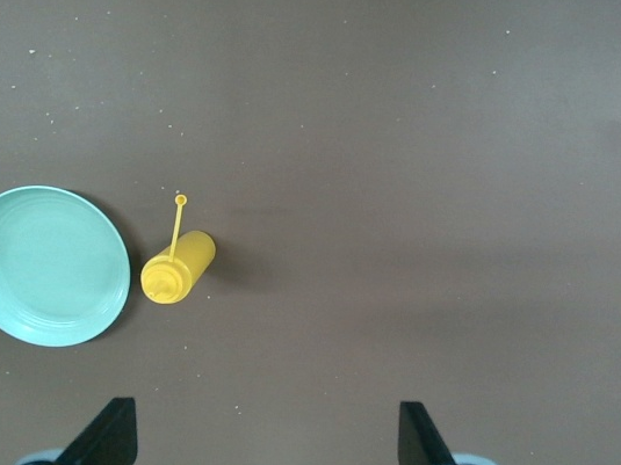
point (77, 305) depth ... 55.5 cm
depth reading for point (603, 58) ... 53.5 cm
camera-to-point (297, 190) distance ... 54.6 cm
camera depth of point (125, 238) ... 54.9 cm
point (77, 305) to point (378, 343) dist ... 38.9 cm
